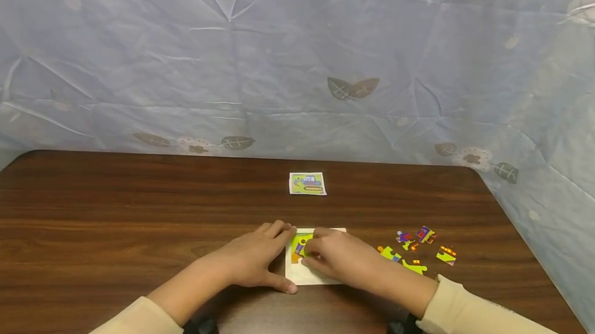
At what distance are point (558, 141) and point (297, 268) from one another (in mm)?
504

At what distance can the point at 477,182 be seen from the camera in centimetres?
66.4

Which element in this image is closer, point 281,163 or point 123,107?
point 123,107

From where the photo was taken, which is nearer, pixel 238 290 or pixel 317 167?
pixel 238 290

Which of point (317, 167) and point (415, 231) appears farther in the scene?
point (317, 167)

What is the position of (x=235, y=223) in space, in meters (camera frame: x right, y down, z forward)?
(-0.110, 0.114, 0.545)

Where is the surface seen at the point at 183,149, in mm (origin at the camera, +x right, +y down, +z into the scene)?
(-242, -41, 651)

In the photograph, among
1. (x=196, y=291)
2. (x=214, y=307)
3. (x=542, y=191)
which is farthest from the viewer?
(x=542, y=191)

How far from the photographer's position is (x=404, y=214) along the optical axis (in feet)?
1.895

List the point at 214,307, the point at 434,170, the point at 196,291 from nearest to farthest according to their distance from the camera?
1. the point at 196,291
2. the point at 214,307
3. the point at 434,170

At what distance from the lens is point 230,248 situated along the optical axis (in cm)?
41.0

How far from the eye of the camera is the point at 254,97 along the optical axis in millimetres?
515

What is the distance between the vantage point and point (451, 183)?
2.153 feet

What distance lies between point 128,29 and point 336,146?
16.28 inches

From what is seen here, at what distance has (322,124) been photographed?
0.580 m

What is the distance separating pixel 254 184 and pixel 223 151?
111 millimetres

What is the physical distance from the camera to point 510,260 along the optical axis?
1.653ft

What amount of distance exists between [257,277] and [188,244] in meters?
0.162

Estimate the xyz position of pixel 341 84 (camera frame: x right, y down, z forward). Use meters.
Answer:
(0.076, -0.160, 0.499)

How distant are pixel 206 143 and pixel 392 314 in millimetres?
486

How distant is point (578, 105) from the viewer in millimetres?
418

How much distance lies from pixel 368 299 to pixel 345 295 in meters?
0.036

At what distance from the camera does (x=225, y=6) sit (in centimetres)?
39.5
